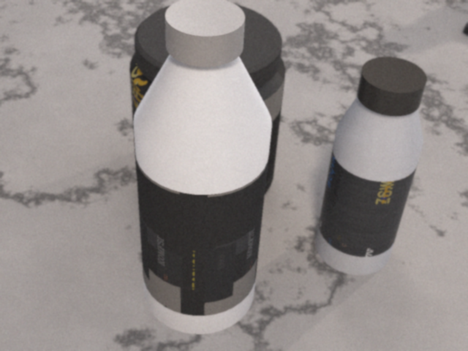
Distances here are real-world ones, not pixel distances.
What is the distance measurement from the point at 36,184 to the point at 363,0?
35.0cm

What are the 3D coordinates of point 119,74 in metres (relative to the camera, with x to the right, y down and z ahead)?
(-0.085, -0.075, 0.513)

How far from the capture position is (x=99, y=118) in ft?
1.551

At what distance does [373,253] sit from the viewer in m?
0.368

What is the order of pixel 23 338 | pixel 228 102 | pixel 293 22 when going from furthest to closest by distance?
pixel 293 22 > pixel 23 338 > pixel 228 102

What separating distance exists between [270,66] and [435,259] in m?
0.145

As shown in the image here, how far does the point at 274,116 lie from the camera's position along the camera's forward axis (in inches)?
14.89

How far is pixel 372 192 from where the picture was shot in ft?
1.108

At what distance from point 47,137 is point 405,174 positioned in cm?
24.0

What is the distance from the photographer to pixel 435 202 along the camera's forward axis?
426 mm

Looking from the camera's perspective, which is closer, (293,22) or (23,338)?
(23,338)

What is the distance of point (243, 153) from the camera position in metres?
0.275

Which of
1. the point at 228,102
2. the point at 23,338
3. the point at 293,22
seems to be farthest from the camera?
the point at 293,22

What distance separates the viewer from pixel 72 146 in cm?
44.9

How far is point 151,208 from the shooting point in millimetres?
299

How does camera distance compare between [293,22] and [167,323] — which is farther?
[293,22]

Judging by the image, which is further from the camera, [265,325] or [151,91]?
[265,325]

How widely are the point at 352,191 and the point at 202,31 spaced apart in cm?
13.0

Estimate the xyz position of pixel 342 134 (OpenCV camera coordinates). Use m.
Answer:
(0.053, -0.020, 0.334)

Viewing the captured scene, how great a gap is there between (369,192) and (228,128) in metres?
0.101

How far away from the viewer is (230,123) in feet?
0.884

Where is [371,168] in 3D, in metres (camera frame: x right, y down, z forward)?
(0.065, -0.003, 0.328)

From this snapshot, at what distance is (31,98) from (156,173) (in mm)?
238
